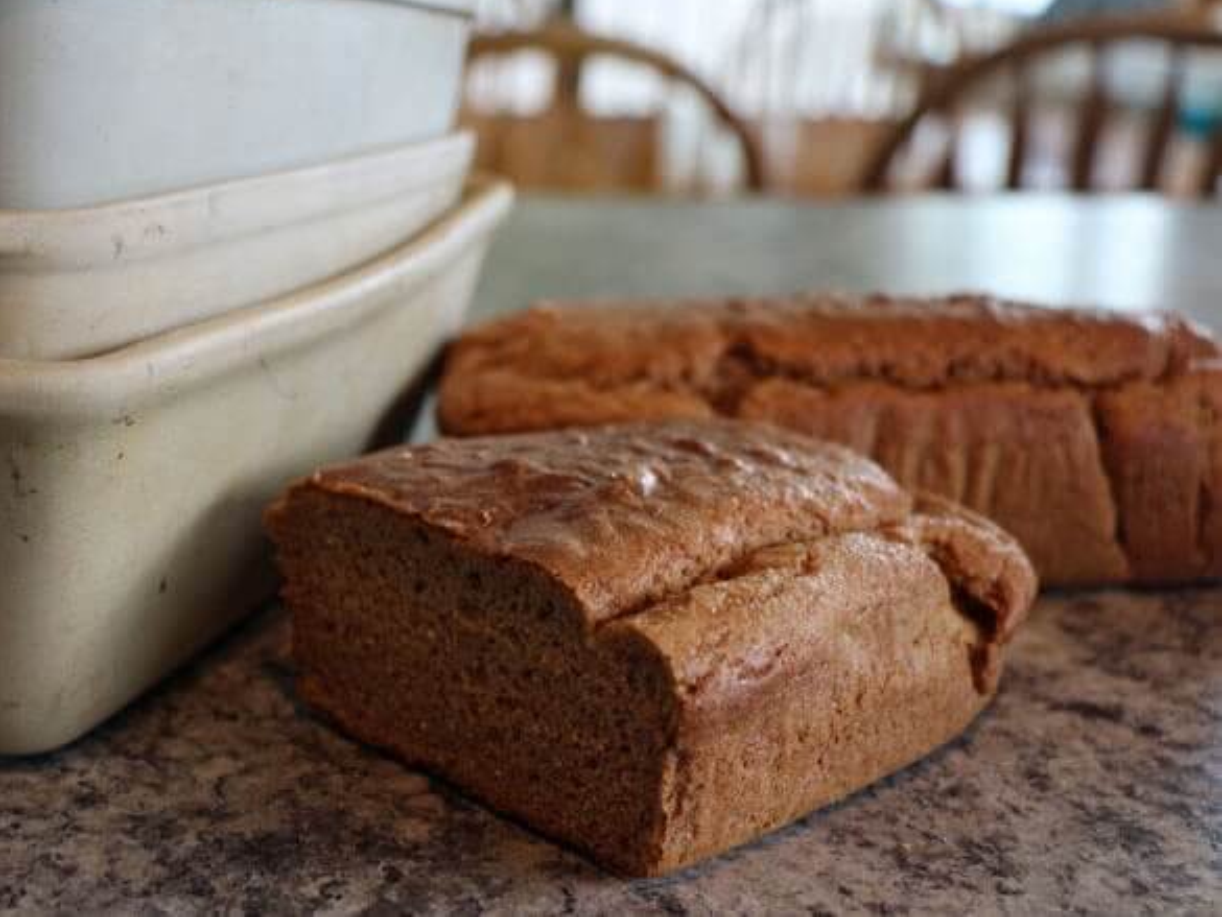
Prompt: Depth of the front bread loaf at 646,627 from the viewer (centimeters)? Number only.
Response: 52.0

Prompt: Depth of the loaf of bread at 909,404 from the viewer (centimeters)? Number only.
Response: 67.8

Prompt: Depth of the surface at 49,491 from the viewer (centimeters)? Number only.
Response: 52.0

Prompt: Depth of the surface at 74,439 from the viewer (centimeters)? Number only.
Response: 51.6

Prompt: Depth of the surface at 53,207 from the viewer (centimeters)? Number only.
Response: 50.5

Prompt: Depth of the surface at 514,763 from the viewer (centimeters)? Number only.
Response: 54.9

